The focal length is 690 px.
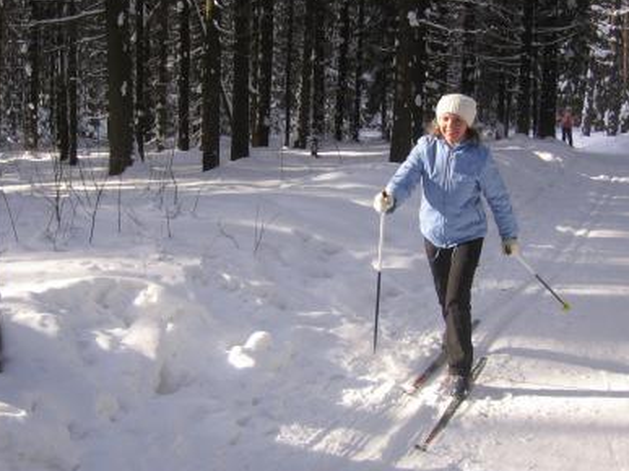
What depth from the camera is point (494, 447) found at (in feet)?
14.1

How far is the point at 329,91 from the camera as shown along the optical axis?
34.3 meters

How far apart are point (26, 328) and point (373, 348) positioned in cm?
272

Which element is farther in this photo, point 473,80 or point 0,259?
point 473,80

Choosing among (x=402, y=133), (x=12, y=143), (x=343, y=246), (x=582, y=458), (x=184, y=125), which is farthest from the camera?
(x=12, y=143)

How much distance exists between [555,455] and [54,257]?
4.65 meters

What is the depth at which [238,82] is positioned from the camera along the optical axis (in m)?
18.5

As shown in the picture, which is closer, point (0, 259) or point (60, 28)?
point (0, 259)

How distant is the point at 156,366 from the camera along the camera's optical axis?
192 inches

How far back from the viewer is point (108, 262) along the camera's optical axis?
6.28 m

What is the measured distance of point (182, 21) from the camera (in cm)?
2151

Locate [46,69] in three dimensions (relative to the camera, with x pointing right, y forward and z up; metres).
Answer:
(-13.32, 34.44, 8.28)

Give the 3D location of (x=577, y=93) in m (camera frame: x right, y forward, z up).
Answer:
(19.59, 51.02, 10.58)

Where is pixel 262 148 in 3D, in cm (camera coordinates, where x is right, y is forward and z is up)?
(-179, 2382, 300)

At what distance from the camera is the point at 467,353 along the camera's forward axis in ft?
16.8

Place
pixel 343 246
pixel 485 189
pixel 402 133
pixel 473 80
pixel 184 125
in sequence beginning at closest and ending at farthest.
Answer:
pixel 485 189 < pixel 343 246 < pixel 402 133 < pixel 184 125 < pixel 473 80

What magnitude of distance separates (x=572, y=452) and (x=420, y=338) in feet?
6.80

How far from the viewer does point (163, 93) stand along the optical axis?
29758 mm

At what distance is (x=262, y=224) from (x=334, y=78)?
2488 cm

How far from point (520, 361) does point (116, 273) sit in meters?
3.49

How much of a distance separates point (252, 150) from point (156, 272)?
54.3ft

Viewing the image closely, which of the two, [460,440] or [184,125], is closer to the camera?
[460,440]

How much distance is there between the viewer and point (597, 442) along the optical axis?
4334 mm
